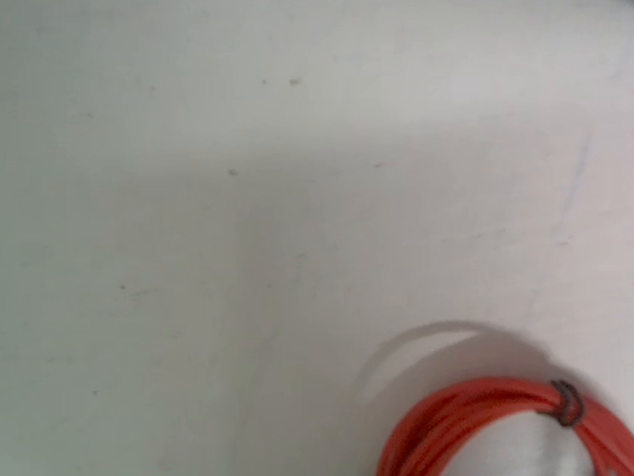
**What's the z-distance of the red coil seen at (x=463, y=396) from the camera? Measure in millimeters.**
93 mm

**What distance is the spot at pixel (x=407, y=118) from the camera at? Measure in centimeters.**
9.3 cm

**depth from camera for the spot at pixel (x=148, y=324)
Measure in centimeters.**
10.1 cm

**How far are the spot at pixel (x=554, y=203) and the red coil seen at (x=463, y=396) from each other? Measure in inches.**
1.5 in

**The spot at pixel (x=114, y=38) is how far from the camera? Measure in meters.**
0.100 m

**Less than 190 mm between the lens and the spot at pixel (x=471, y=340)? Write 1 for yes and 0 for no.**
1

